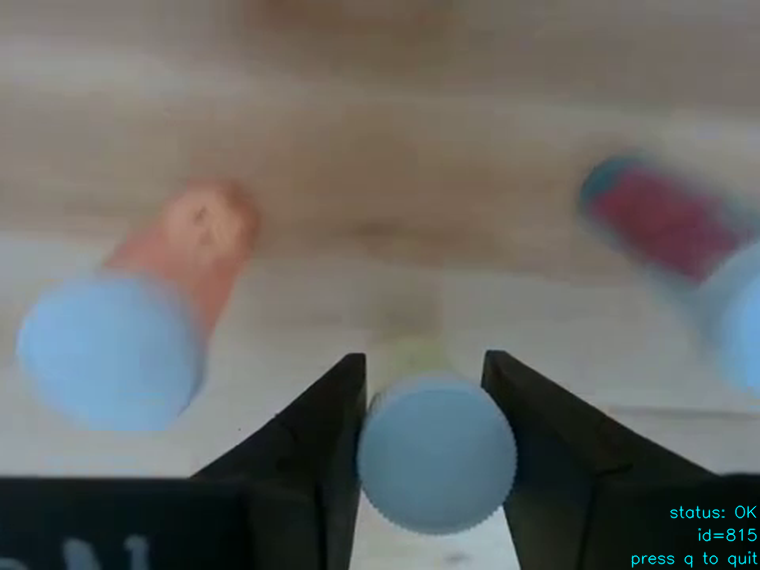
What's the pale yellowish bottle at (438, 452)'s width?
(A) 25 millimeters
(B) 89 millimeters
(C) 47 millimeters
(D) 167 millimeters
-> (A)
